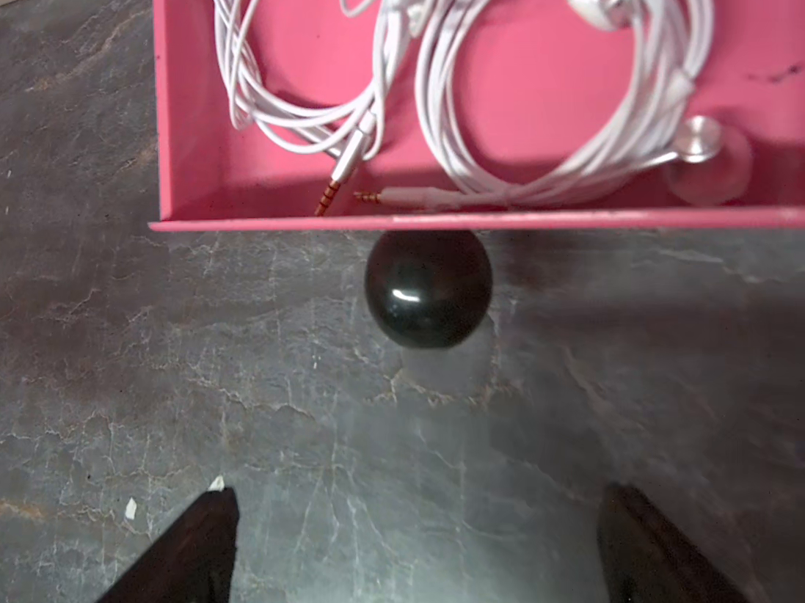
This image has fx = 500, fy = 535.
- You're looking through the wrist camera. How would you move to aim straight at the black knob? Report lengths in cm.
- right by 0.3 centimetres, up by 3.3 centimetres
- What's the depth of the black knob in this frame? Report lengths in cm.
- about 11.0 centimetres
